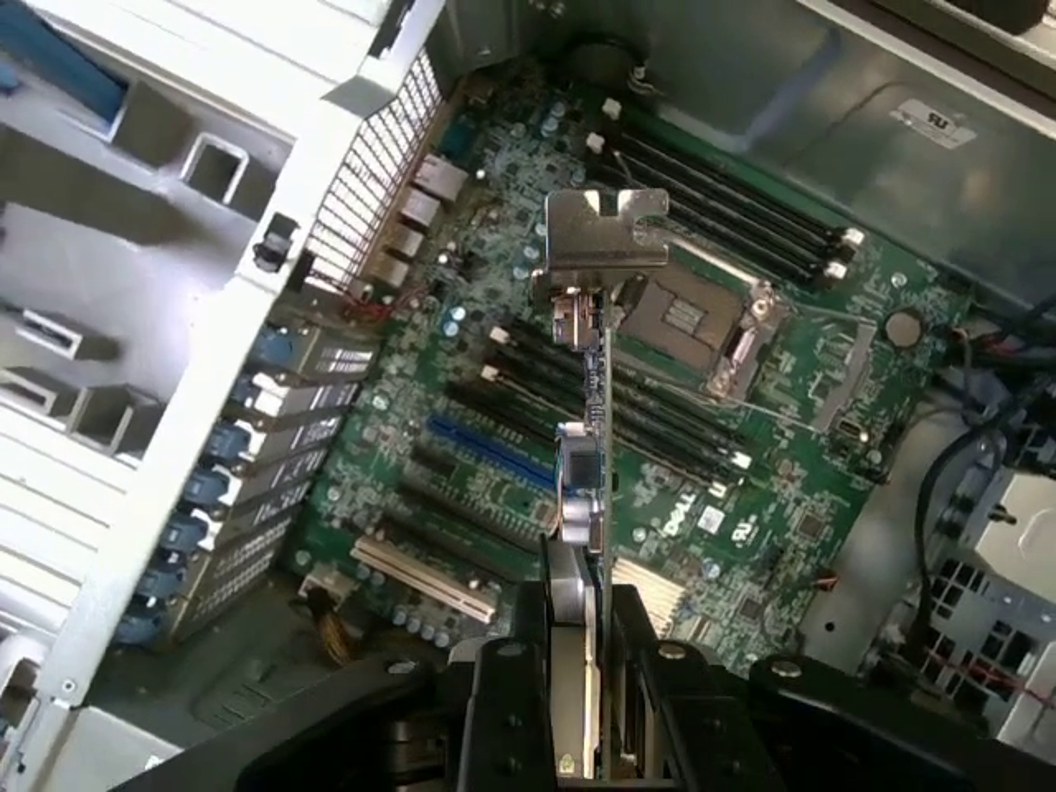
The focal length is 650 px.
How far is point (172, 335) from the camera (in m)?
0.378
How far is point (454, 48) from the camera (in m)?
0.281
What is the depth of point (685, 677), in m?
0.098
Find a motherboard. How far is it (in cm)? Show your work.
Position in the image: (779, 355)
Opposite edges: (373, 299), (851, 524)
Apparent size = √((851 − 373)² + (524 − 299)²) = 528 px
Real size ≈ 29.4 cm
Depth = focal length × real size / apparent size = 650 × 29.4 / 528 = 36.2 cm
